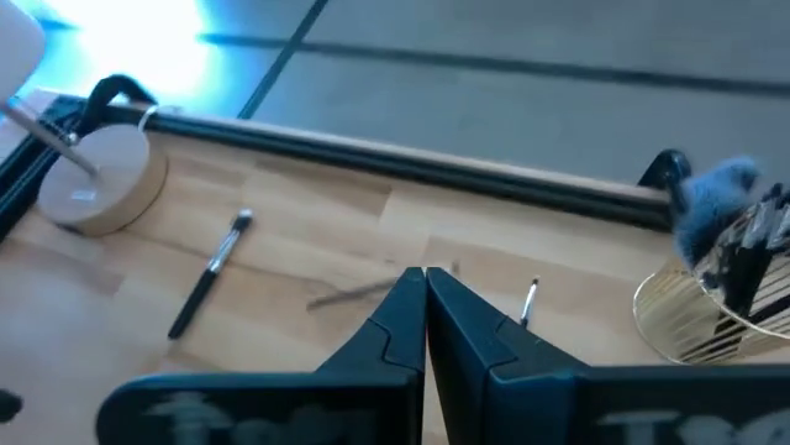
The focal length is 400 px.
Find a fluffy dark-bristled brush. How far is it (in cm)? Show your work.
Location: (717, 190)
Edges: (674, 240), (749, 157)
Apparent size = √((749 − 674)² + (240 − 157)²) = 112 px
Actual size ≈ 5.7 cm
Distance from the camera = focal length × actual size ÷ apparent size = 400 × 5.7 ÷ 112 = 20.4 cm
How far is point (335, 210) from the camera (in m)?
0.417
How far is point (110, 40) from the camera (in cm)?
233.3
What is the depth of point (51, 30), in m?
2.520
